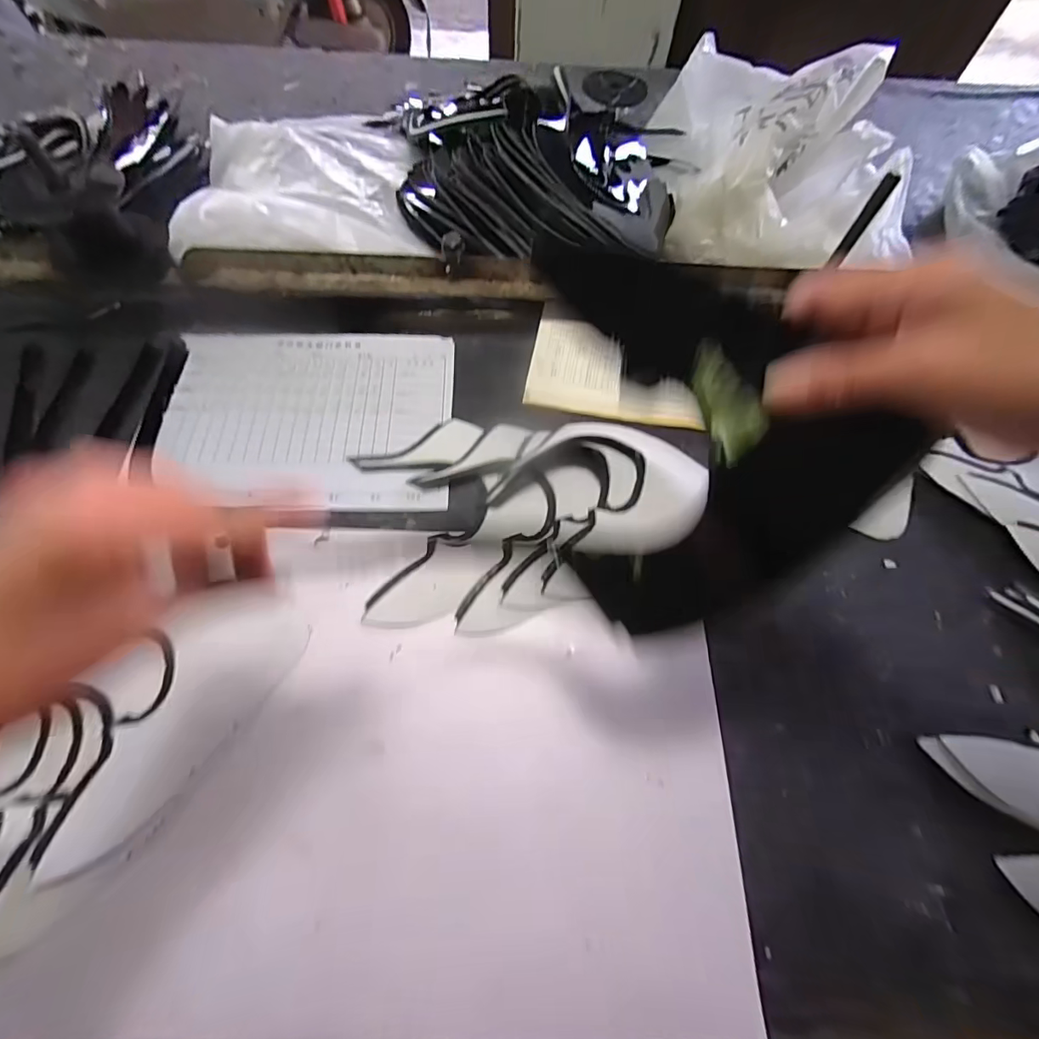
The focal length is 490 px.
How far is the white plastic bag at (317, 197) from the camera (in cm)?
57.7
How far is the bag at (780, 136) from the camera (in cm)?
56.7
